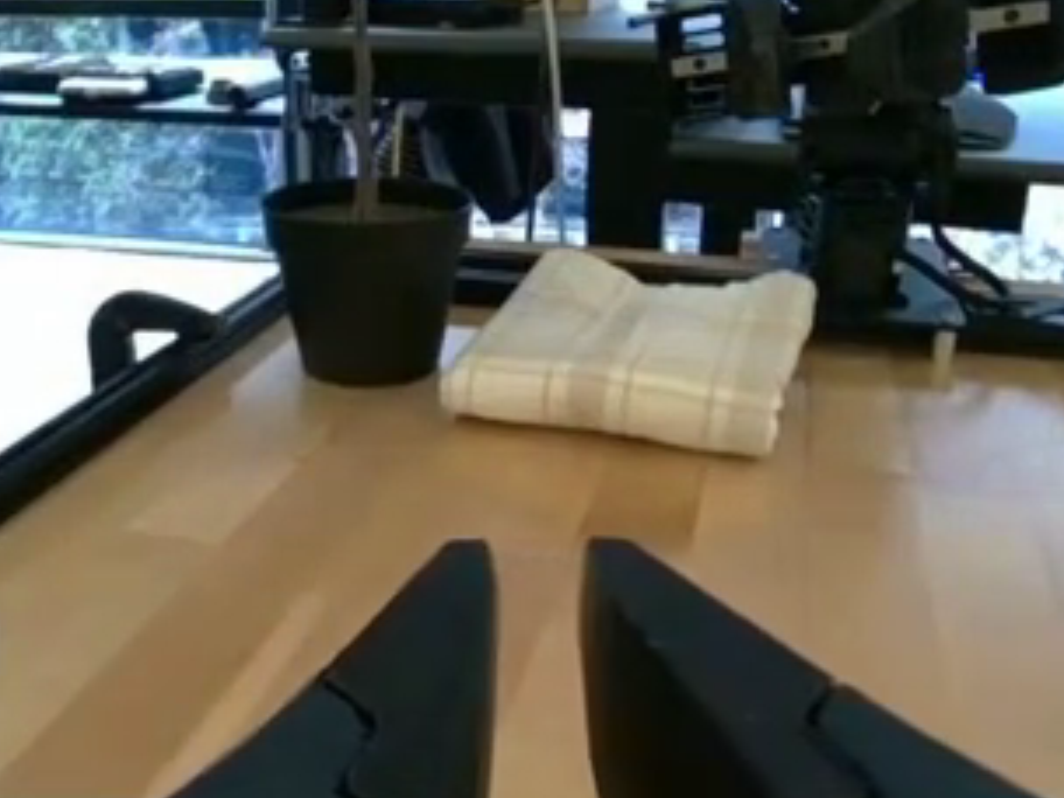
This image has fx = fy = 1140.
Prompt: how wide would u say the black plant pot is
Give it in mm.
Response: Looks like 93mm.

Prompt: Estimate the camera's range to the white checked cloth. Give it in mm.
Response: Around 580mm.

